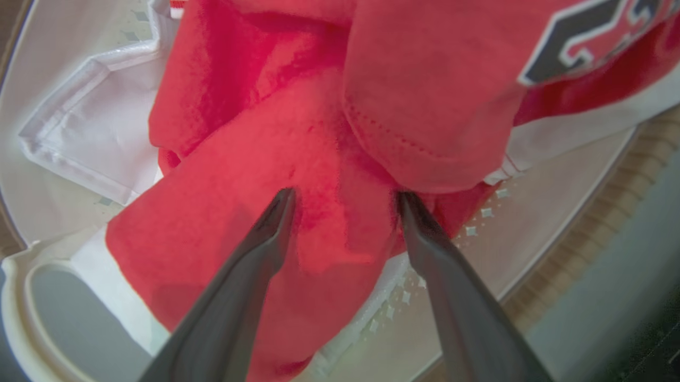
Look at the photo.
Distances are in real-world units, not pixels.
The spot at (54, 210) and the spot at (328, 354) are sixteen centimetres apart.
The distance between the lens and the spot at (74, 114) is thirteen centimetres.
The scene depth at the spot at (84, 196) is thirteen centimetres.
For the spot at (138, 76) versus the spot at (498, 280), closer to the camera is the spot at (498, 280).
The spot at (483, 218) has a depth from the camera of fourteen centimetres.
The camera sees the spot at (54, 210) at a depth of twelve centimetres.
